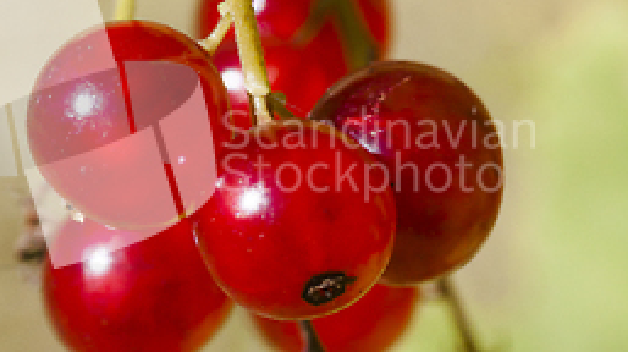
Prompt: please estimate depth for the cluster of red currant
Answer in centimetres. Roughly is fine.
Response: About 5 centimetres.

